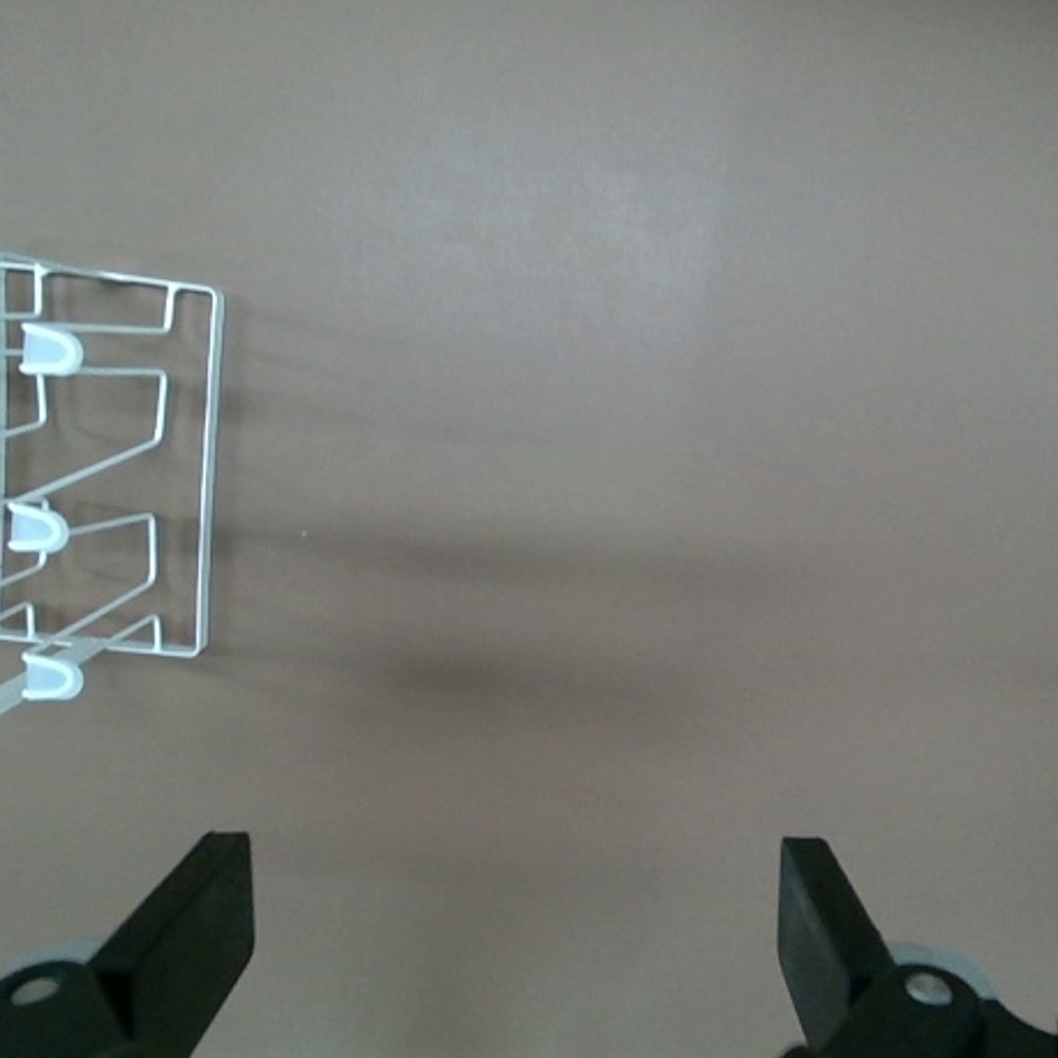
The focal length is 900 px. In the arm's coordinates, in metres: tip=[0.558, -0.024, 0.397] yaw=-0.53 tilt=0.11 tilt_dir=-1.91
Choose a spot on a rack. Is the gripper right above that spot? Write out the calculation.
Rack: at (40, 336)
Going straight down, the gripper lands at: (547, 486)
Offset right in the image ≈ -0.210 m
Offset up in the image ≈ 0.097 m
Image right, in the arm's axes = (cos(yaw), sin(yaw)) = (cos(-0.53), sin(-0.53)) = (0.863, -0.506)
Image up, in the arm's axes = (-sin(yaw), cos(yaw)) = (0.506, 0.863)
Move = offset right × image right + offset up × image up = -0.210 × (0.863, -0.506) + 0.097 × (0.506, 0.863) = (-0.132, 0.190) m
Goal = tip + move = (0.558, -0.024) + (-0.132, 0.190) = (0.426, 0.166) m
Length of the move = √((-0.132)² + 0.190²) = 0.231 m
Lined up (within 0.02 m)? 0.231 ≥ 0.02, so no
